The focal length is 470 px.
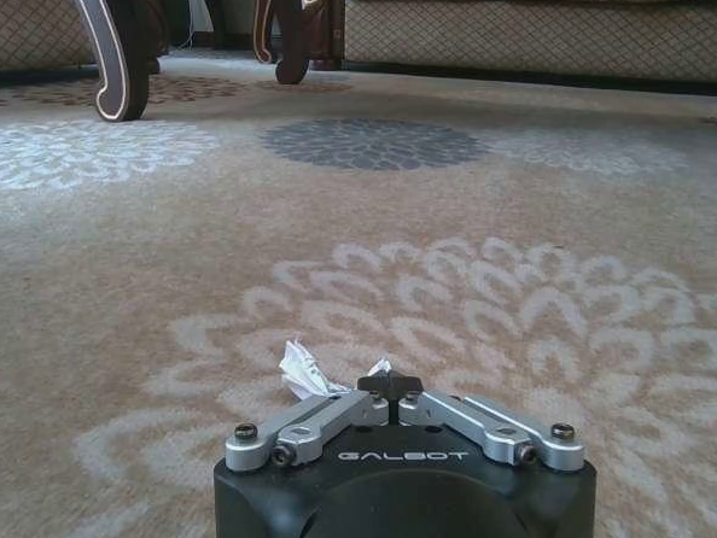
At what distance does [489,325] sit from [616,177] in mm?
437

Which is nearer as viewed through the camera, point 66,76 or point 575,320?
point 575,320

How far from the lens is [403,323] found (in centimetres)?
30.9

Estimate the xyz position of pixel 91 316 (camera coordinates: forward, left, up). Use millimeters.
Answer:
(307, 174, -31)

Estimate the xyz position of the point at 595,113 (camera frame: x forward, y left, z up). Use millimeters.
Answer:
(1117, -564, 369)

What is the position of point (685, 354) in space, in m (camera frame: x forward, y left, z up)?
(0.286, -0.201, -0.053)

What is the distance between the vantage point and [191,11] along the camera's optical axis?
285.6cm

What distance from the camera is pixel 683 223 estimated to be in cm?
48.6

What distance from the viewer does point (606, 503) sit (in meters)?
0.193

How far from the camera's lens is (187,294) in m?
0.335

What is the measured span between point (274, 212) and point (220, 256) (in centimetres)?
10.7

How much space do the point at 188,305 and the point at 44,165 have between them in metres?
0.441

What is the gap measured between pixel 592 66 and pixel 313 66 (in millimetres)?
1019

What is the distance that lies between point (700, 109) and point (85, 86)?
64.87 inches

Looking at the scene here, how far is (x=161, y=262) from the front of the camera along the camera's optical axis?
379 mm

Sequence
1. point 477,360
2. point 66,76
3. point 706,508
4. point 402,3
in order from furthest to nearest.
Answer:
1. point 402,3
2. point 66,76
3. point 477,360
4. point 706,508

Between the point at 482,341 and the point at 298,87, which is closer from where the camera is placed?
the point at 482,341

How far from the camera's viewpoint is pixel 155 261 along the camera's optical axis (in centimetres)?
38.1

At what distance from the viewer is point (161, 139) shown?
0.765 m

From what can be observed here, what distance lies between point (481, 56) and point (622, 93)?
1.586 ft

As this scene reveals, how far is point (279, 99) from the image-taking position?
117.4 cm

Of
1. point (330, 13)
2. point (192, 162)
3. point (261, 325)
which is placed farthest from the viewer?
point (330, 13)
